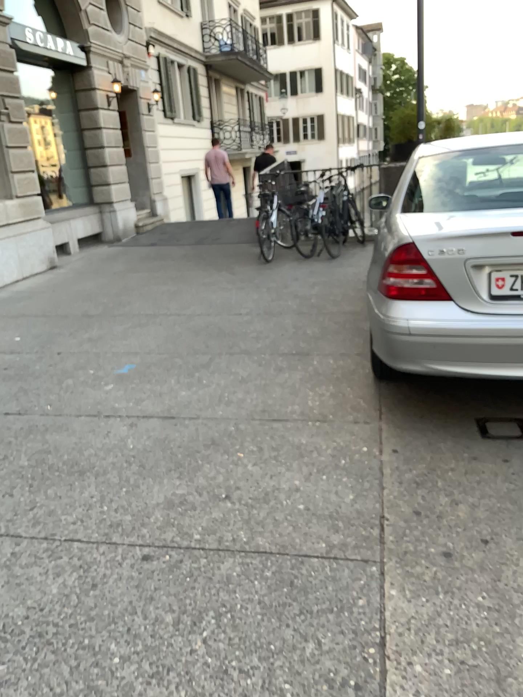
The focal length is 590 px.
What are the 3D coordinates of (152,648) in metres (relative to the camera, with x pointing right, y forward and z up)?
(-0.33, 1.77, -0.91)

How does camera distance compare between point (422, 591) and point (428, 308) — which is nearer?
point (422, 591)

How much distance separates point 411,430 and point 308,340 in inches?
64.1

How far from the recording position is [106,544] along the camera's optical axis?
226 cm

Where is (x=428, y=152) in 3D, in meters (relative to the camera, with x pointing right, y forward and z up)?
(1.02, 3.62, 1.20)

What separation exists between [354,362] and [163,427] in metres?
1.47

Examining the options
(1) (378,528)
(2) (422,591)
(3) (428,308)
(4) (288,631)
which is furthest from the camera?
(3) (428,308)

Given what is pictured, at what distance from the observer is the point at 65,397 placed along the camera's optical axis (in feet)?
12.2

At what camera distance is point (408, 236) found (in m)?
2.75

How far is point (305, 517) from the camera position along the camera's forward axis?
2.36 meters

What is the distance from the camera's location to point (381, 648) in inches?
67.8

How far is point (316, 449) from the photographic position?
2900mm

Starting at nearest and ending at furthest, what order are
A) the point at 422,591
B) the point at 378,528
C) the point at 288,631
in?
the point at 288,631, the point at 422,591, the point at 378,528

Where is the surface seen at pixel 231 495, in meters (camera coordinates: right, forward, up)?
(-0.13, 2.54, -0.65)

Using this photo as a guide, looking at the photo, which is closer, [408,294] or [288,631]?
[288,631]

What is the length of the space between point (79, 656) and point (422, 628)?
1.04 m

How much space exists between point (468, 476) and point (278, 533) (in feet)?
3.04

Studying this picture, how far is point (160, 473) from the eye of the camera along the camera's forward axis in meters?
2.75

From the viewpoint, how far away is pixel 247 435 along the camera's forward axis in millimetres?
3092

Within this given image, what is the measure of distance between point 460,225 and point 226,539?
1.67m

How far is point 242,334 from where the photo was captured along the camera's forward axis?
4.75 m

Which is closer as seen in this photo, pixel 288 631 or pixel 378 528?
pixel 288 631

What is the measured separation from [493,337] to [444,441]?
0.61 metres
